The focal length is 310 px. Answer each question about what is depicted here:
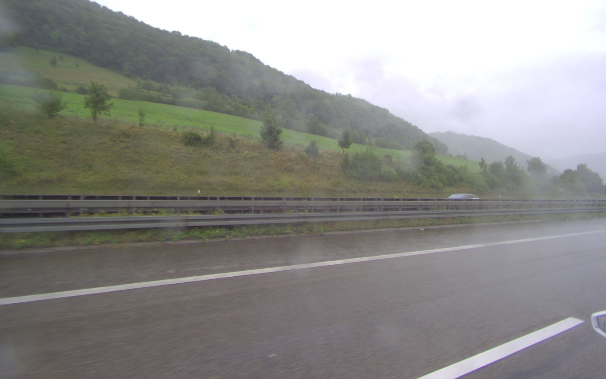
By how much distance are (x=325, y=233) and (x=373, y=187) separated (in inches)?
1304

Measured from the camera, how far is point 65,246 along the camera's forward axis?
7620mm

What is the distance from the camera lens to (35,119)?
3417cm

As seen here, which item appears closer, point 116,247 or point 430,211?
point 116,247

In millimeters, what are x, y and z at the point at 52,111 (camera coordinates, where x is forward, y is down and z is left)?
(36166, -8962, 29420)

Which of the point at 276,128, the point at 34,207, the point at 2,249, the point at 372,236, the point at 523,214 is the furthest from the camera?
the point at 276,128

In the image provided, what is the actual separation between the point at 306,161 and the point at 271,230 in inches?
1369

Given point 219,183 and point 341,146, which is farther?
point 341,146

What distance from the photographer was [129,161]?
32.1 metres

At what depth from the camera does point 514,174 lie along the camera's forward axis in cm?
7055

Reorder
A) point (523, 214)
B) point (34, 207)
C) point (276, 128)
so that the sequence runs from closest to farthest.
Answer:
point (34, 207), point (523, 214), point (276, 128)

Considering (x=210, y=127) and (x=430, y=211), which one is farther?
(x=210, y=127)

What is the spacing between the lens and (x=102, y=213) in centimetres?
864

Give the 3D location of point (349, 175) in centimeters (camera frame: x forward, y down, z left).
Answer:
(4506, -233, -641)

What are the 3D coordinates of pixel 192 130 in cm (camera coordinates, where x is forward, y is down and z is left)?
(3977, -755, 1445)

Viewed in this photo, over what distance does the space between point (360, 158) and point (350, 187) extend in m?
7.20

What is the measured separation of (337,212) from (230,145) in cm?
3353

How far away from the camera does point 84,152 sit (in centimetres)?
3097

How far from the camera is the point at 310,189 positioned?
123 ft

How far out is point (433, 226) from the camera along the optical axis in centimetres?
1479

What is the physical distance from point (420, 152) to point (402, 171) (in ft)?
31.5

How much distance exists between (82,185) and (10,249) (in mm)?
22929

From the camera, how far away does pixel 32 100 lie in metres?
34.7
